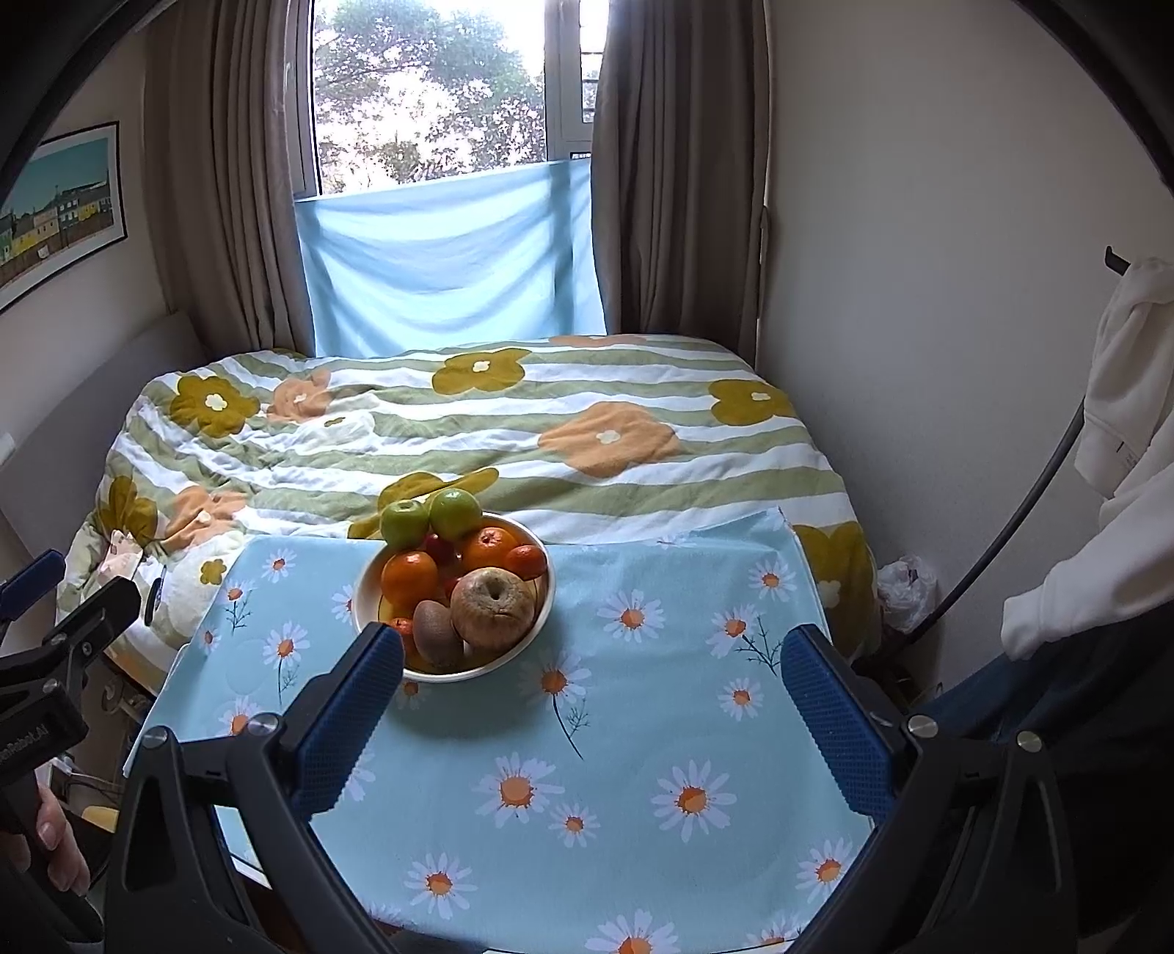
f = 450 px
(1) Does the green apple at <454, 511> have a width smaller than 3 inches? True or false?
Solution: true
(2) Considering only horizontal position, should the fruit bowl at <368, 604> be moved right or left to be centred in the frame?
Solution: right
